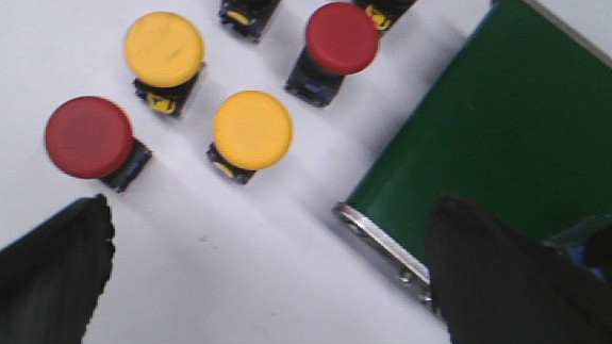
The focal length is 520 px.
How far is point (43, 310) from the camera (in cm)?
8.3
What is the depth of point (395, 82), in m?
0.339
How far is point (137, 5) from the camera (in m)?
0.329
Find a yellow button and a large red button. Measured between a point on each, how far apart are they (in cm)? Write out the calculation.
Yellow button: pixel (163, 44), depth ~ 25.0 cm
Large red button: pixel (341, 34), depth ~ 26.1 cm
Difference across the image ~ 8.7 cm
Depth difference = 26.1 - 25.0 = 1.1 cm
Straight-line distance = sqrt(difference across the image**2 + depth difference**2) = sqrt(8.7**2 + 1.1**2) = 8.8 cm
